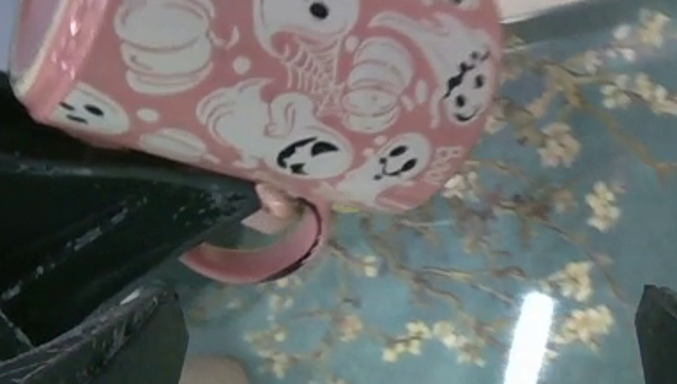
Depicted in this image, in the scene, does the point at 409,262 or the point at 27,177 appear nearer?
the point at 27,177

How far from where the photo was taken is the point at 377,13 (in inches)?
8.05

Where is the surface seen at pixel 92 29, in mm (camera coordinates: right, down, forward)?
(-54, -36, 177)

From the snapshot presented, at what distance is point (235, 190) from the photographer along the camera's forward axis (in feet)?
0.80

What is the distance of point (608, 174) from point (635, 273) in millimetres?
53

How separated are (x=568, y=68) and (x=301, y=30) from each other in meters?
0.25

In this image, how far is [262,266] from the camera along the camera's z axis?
27.1cm

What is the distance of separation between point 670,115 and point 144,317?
30.7cm

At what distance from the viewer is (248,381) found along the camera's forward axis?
52.1cm

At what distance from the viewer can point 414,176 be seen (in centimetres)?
23.1

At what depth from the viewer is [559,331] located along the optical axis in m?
0.37

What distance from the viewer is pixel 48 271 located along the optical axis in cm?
22.8

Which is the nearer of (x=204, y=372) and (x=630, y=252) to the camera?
(x=630, y=252)

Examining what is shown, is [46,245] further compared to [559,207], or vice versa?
[559,207]

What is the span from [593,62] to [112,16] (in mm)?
291

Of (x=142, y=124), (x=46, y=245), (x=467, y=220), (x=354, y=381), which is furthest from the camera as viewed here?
(x=354, y=381)

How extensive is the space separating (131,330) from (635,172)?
0.30 meters

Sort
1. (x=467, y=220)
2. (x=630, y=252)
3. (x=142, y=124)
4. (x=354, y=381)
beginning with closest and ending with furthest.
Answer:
(x=142, y=124), (x=630, y=252), (x=467, y=220), (x=354, y=381)

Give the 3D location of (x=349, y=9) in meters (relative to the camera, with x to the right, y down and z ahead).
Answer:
(0.003, -0.047, 0.201)

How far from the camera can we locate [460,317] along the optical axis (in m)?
0.42

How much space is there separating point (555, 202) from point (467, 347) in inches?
3.61

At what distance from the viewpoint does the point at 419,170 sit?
23.0 cm

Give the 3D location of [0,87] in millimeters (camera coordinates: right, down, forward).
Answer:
(-95, -30, 230)
